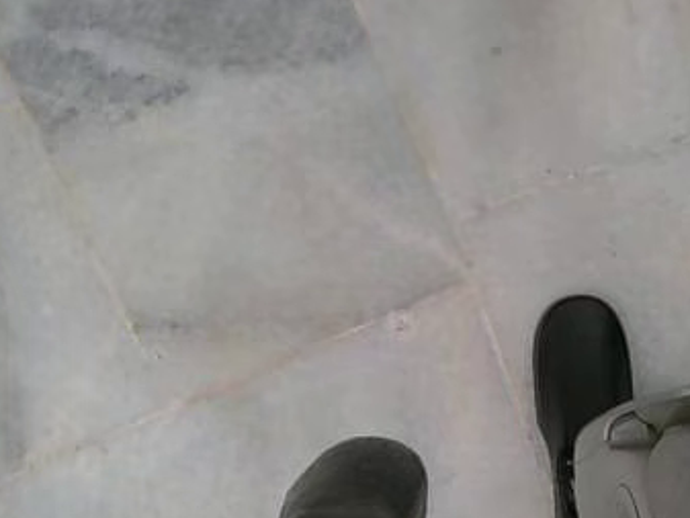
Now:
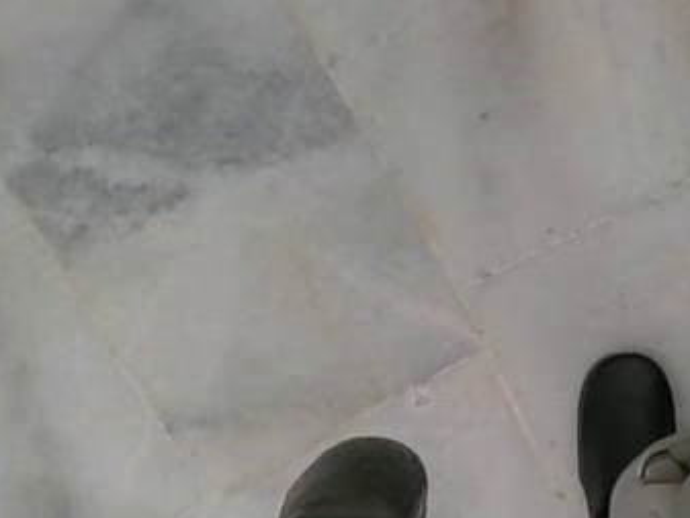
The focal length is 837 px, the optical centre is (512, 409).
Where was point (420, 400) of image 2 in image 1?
[401, 326]
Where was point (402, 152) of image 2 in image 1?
[411, 75]
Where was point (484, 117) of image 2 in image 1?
[496, 51]
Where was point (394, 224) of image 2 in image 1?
[394, 145]
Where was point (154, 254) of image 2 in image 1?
[144, 148]
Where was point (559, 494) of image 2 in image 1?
[530, 436]
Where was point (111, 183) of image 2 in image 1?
[109, 69]
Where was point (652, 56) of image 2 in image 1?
[665, 13]
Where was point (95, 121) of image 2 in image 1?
[100, 5]
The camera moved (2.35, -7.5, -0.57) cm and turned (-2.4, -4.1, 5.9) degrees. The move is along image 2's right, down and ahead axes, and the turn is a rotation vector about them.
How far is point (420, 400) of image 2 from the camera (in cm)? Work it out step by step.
In image 1: (401, 326)
Lens distortion: small
With the camera's turn undone = (401, 326) rotated by (2.4, 4.1, -5.9) degrees = (451, 300)
Shift in y = 300 − 400 = -100 px
Pixels from centre = 300 − 409 = -109 px
Depth = (focal length × move down − pixels from centre × move ahead) / shift = (837 × (-7.5) − (-109) × (-0.57)) / (-100) = (-6277.5 − 62.13) / (-100) = -6339.63 / (-100) = 63.4 cm
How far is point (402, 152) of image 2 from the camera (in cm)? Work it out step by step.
In image 1: (411, 75)
Lens distortion: small
With the camera's turn undone = (411, 75) rotated by (2.4, 4.1, -5.9) degrees = (434, 46)
Shift in y = 46 − 152 = -106 px
Pixels from centre = 46 − 409 = -363 px
Depth = (focal length × move down − pixels from centre × move ahead) / shift = (837 × (-7.5) − (-363) × (-0.57)) / (-106) = (-6277.5 − 206.91) / (-106) = -6484.41 / (-106) = 61.2 cm
